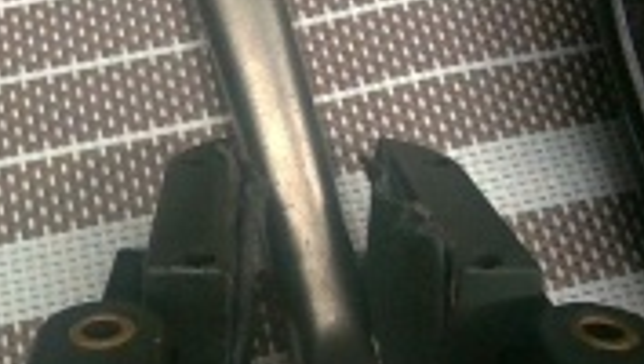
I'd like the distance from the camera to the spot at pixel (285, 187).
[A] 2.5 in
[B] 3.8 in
[B] 3.8 in
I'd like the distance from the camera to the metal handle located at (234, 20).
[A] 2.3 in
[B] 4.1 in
[B] 4.1 in
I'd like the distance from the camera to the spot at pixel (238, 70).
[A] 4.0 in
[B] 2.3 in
[A] 4.0 in
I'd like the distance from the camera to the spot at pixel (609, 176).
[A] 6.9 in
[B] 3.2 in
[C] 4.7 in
[C] 4.7 in
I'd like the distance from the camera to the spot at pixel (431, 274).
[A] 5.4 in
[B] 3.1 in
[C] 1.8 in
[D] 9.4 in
[B] 3.1 in
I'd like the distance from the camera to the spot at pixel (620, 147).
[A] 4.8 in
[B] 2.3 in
[A] 4.8 in
